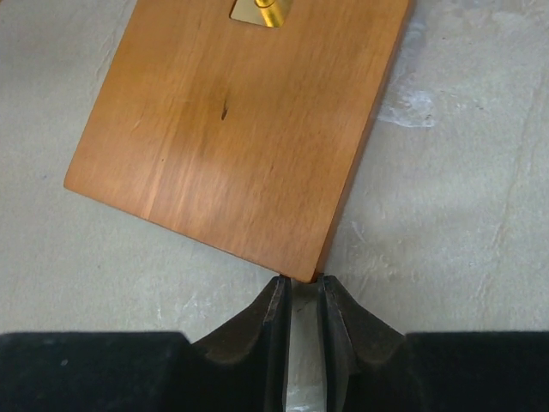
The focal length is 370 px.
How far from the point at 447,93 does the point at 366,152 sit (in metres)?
0.042

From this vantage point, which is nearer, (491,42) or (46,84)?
(491,42)

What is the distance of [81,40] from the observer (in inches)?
8.34

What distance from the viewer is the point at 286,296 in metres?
0.124

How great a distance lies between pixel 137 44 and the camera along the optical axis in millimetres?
172

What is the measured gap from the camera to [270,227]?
0.466 feet

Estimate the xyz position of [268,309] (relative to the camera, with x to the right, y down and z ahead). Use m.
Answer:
(-0.001, 0.028, 0.101)

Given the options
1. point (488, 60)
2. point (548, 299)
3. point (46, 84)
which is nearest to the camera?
point (548, 299)

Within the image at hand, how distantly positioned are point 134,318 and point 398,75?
160 mm

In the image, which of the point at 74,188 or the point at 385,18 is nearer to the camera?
the point at 385,18

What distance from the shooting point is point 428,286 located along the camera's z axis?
0.140 metres

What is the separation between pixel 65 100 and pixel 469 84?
200mm

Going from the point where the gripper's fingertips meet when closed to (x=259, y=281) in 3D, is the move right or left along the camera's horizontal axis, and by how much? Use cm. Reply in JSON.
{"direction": "left", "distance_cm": 1.9}

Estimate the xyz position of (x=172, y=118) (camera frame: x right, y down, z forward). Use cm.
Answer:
(-4.2, -3.6, 16.1)

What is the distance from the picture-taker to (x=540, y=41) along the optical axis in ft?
0.466

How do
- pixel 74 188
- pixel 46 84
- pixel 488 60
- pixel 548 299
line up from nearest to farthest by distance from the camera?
1. pixel 548 299
2. pixel 488 60
3. pixel 74 188
4. pixel 46 84

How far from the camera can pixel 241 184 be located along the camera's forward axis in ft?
0.485

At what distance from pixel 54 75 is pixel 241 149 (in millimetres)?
133

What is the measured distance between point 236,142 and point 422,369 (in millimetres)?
130

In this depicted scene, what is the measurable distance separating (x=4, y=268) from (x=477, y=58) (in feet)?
0.808

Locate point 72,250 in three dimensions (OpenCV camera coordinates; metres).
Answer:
(-0.098, 0.022, 0.191)

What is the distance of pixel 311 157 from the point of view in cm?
14.1

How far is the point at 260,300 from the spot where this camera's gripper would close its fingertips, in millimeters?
40

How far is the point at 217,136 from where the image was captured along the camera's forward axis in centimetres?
15.4

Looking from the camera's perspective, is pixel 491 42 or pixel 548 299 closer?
pixel 548 299

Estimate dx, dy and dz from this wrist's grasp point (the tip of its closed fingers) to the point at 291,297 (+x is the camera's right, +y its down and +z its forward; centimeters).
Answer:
(-0.5, 0.8, 0.1)

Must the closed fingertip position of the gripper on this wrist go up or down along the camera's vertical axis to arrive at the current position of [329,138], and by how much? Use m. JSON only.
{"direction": "up", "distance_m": 0.054}
